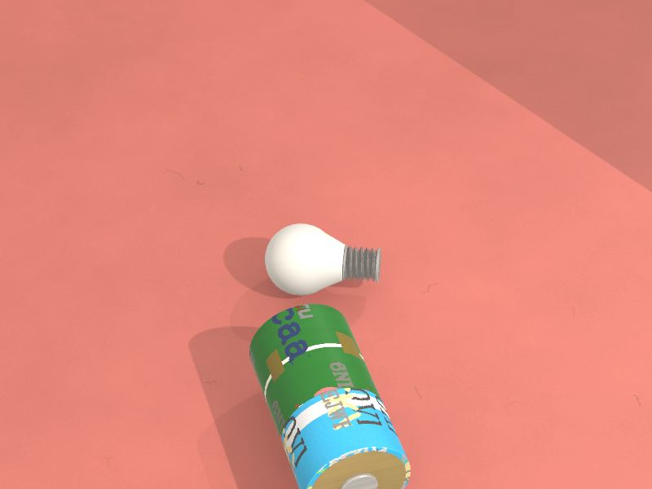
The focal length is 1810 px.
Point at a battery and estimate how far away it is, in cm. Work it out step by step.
Location: (326, 403)
Opposite edges: (276, 425), (375, 387)
Span in the image = √((375 - 276)² + (425 - 387)²) = 106 px
Physical span ≈ 3.2 cm
Distance = focal length × physical span / span in the image = 1810 × 3.2 / 106 = 54.6 cm
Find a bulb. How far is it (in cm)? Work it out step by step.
Location: (315, 260)
Opposite edges: (265, 255), (380, 269)
Span in the image = √((380 - 265)² + (269 - 255)²) = 116 px
Physical span ≈ 3.8 cm
Distance = focal length × physical span / span in the image = 1810 × 3.8 / 116 = 59.3 cm
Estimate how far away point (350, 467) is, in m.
0.526
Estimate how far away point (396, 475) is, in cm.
53.6
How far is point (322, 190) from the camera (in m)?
0.650
